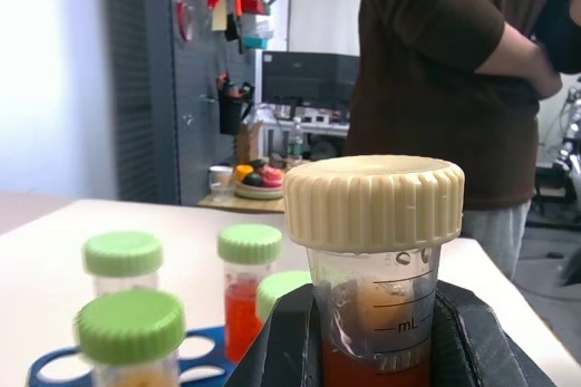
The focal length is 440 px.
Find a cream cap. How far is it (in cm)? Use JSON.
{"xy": [351, 203], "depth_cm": 6.7}
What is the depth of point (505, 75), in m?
0.72
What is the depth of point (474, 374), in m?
0.06
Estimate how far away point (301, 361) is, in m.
0.07
